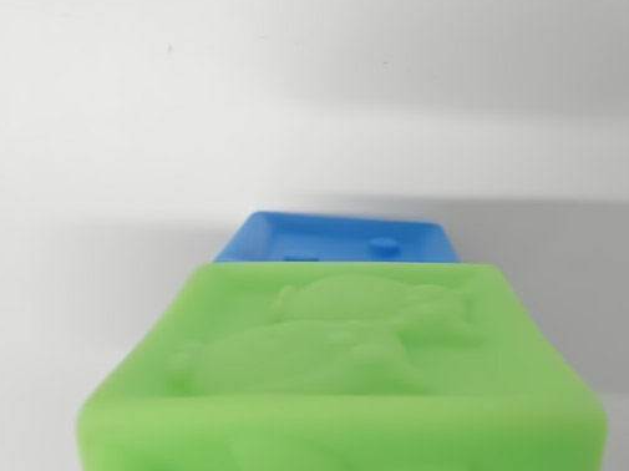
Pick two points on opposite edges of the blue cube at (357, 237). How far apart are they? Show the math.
Actual size ~ 5.5 cm
Edges: (234, 236), (447, 238)
Size in the image = sqrt((447 - 234)**2 + (238 - 236)**2) = 213 px
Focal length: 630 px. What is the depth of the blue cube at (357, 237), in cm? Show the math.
Distance = focal length * actual size / size in the image = 630 * 5.5 / 213 = 16.3 cm
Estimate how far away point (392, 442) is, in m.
0.070
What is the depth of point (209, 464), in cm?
7.0
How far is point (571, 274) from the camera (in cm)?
18.1
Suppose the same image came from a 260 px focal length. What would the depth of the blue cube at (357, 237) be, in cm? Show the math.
Distance = focal length * actual size / size in the image = 260 * 5.5 / 213 = 6.7 cm
